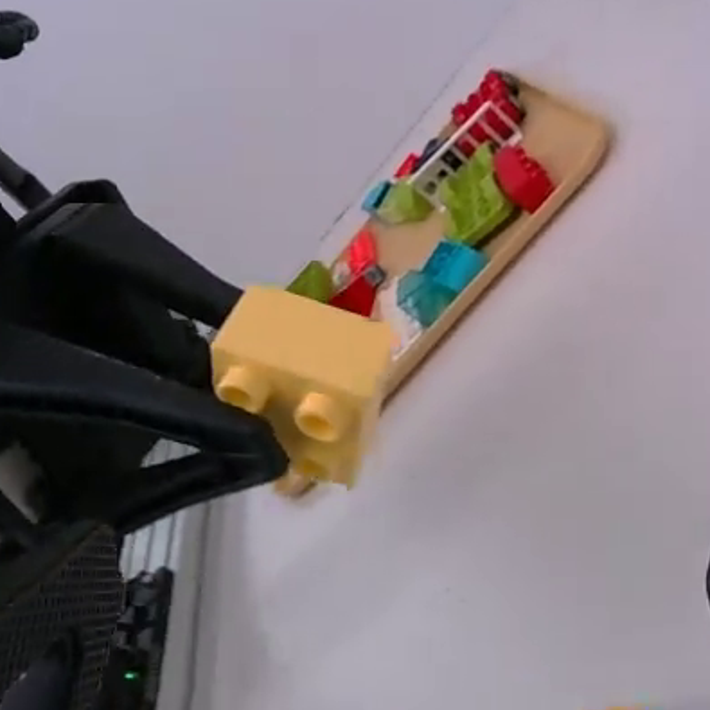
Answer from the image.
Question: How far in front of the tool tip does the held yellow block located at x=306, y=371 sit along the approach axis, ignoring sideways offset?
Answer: The held yellow block located at x=306, y=371 lies ahead of the gripper tips, along the gripper axis, by 43 millimeters.

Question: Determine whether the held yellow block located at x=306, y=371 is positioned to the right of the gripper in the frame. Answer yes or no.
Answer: No.

